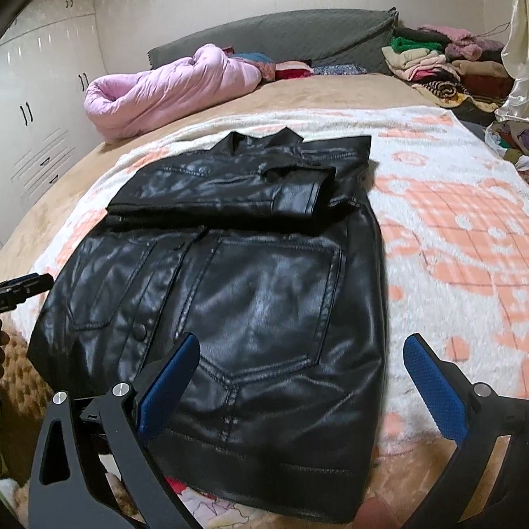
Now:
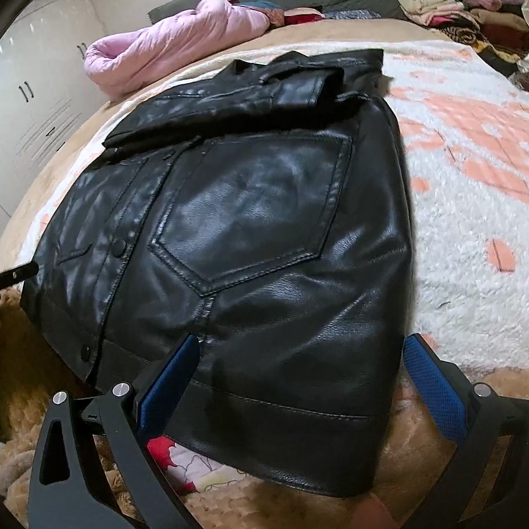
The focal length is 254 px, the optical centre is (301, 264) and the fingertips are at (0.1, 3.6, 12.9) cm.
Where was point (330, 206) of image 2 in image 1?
[324, 317]
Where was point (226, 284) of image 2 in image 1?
[246, 380]
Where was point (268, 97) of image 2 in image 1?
[268, 200]
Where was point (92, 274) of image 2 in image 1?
[114, 352]
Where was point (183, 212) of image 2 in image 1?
[201, 313]
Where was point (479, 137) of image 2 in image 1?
[452, 233]
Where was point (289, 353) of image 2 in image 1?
[298, 432]
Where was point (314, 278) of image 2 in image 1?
[315, 380]
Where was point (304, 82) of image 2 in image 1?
[301, 187]
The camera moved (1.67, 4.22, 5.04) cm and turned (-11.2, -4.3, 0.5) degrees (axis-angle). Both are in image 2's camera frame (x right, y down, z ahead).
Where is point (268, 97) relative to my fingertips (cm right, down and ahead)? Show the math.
Match in image 1: (268, 200)
Lens distortion: too large to triangulate
Estimated depth ≈ 21.4 cm
Right of the camera ≈ -3.4 cm
Down from the camera ≈ -16.9 cm
Offset = (right, down, depth) − fingertips = (-3.4, -16.9, 21.4) − (0.1, 3.6, 12.9) = (-3.5, -20.5, 8.5) cm
Between the fingers? no
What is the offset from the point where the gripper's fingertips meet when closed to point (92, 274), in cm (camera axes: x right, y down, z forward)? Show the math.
Match in image 1: (114, 352)
Lens distortion: too large to triangulate
Estimated depth ≈ 18.0 cm
Right of the camera ≈ -19.9 cm
Down from the camera ≈ 0.9 cm
Offset = (right, down, depth) − fingertips = (-19.9, 0.9, 18.0) − (0.1, 3.6, 12.9) = (-20.0, -2.7, 5.1) cm
Between the fingers? no
